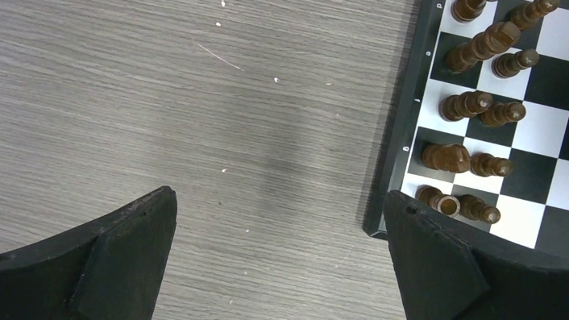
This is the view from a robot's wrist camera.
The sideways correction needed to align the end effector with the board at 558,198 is 18.3 cm to the right.
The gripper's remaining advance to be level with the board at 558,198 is 4.2 cm.
